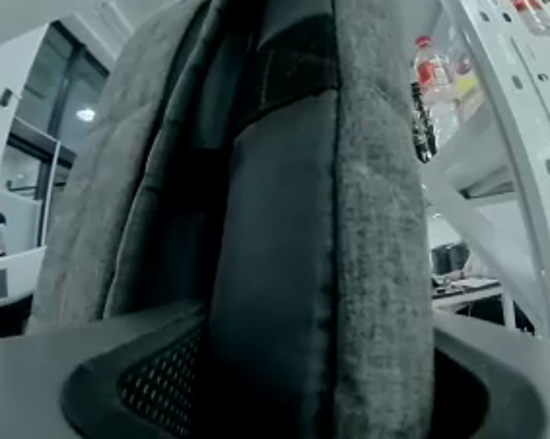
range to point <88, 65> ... 12.3ft.
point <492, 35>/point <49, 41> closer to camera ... Point <492, 35>.
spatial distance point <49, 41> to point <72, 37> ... 1.4ft.
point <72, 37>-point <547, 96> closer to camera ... Point <547, 96>.
